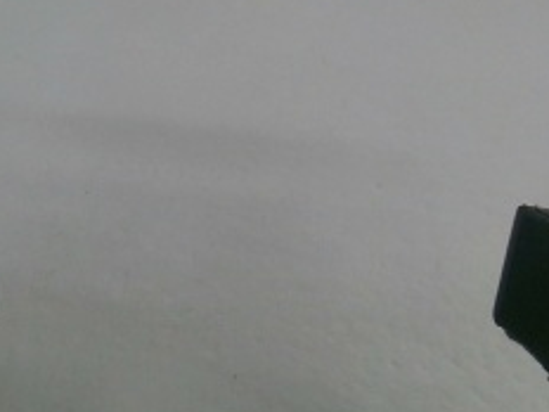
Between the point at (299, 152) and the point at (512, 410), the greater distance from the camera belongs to the point at (299, 152).
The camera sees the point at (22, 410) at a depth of 103 mm.
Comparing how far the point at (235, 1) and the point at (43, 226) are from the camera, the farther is the point at (235, 1).
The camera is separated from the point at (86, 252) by 128 mm.
